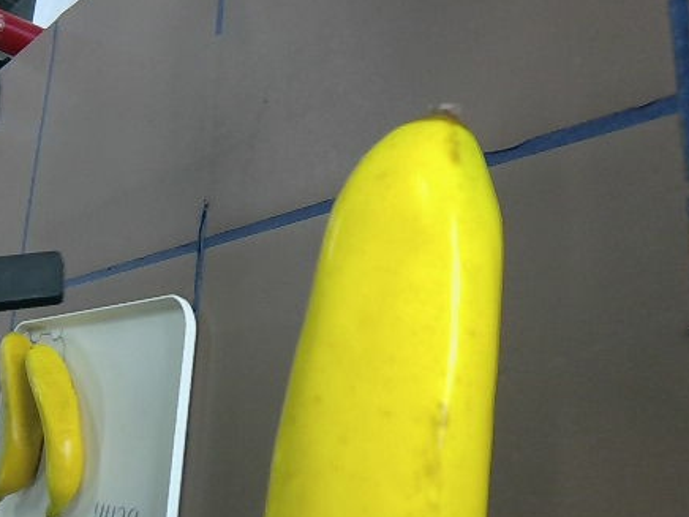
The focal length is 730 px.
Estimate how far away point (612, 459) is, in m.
0.342
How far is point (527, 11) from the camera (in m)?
0.431
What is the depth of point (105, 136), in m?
0.831
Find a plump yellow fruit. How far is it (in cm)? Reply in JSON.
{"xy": [378, 497], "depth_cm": 11.4}
